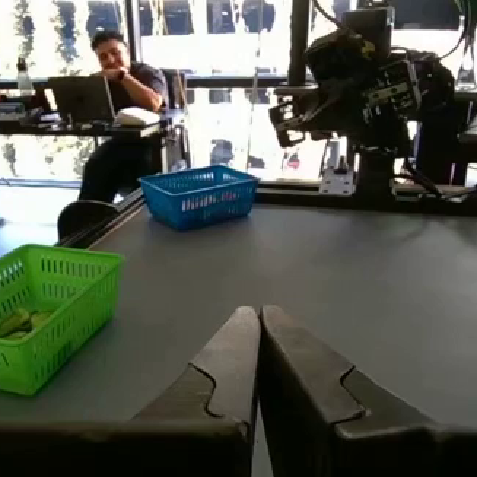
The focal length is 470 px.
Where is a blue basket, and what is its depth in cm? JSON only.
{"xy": [203, 196], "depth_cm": 65.3}
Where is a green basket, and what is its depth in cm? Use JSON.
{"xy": [44, 277], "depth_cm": 47.1}
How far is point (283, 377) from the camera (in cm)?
7.8
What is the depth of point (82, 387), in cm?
35.8
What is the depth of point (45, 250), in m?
0.464
